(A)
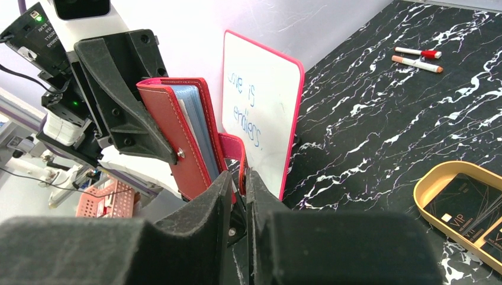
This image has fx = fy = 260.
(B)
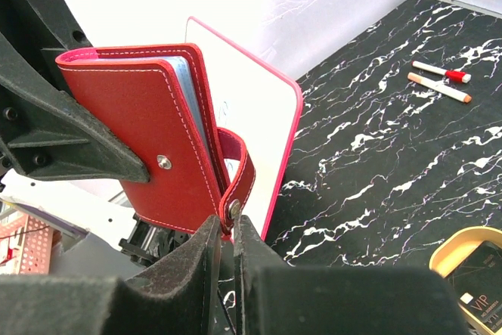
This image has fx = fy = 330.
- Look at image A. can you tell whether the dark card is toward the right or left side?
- Right
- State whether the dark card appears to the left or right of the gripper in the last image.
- Right
